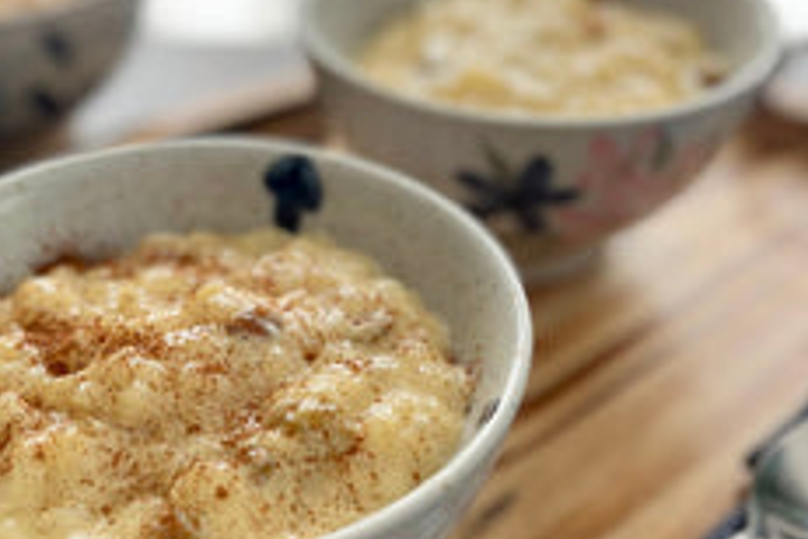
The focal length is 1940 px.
Could you estimate how far the speckled ceramic bowl at (519, 148) is from the camera?
A) 26.9 centimeters
B) 50.6 centimeters
C) 14.2 centimeters
B

Please determine how far apart point (5, 264) and the speckled ceramic bowl at (519, 148) are.
A) 25.1 centimeters
B) 13.7 centimeters
B

Check whether the distance from the camera to point (5, 264) exceeds 19 centimeters.
A) Yes
B) No
A

